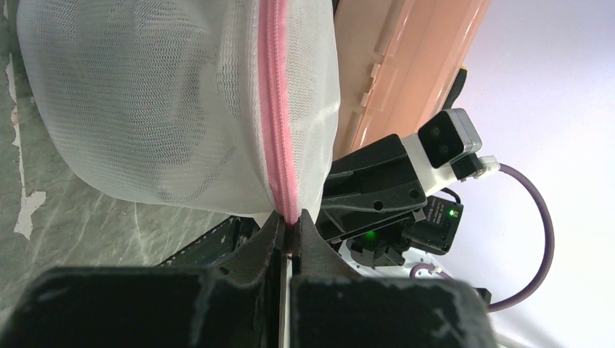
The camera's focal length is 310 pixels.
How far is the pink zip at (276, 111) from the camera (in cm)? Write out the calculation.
True size ≈ 1.0 cm
Endpoints: (261, 113), (288, 111)
Size in the image = √((288 - 261)² + (113 - 111)²) = 27 px
Distance = focal length × true size / size in the image = 310 × 1.0 / 27 = 11.5 cm
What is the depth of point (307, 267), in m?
0.079
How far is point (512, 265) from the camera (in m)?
0.727
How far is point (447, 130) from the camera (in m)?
0.263
